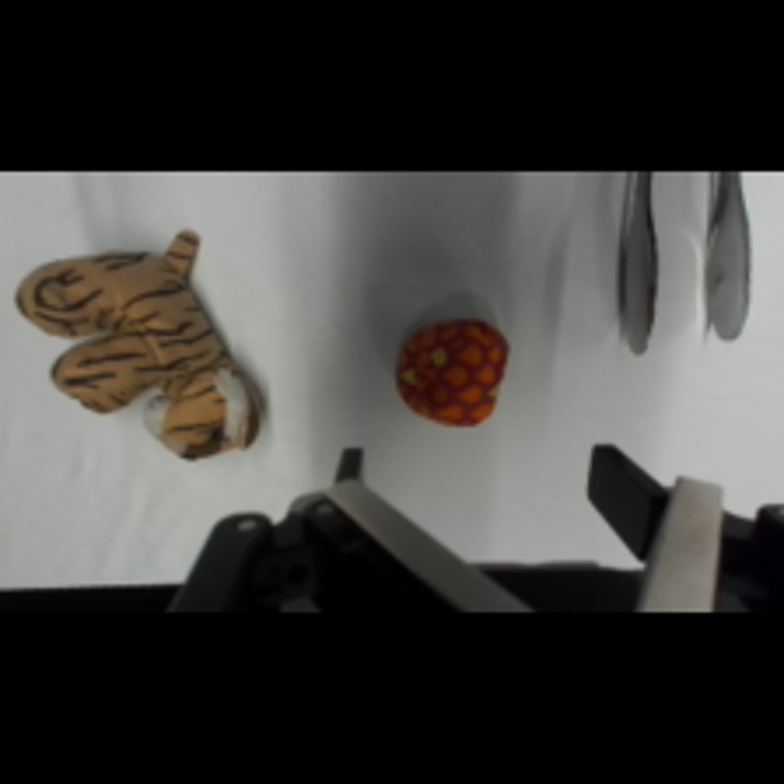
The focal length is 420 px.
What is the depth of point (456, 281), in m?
0.273
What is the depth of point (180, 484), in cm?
31.3
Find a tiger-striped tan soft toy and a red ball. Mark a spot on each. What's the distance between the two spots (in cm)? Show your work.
Tiger-striped tan soft toy: at (141, 344), depth ≈ 21.9 cm
Red ball: at (453, 372), depth ≈ 24.1 cm
Gap in the image plane ≈ 16.5 cm
Depth gap = 24.1 − 21.9 = 2.2 cm
Straight-line distance = √(gap in the image plane² + depth gap²) = √(16.5² + 2.2²) = 16.6 cm
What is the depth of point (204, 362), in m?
0.252
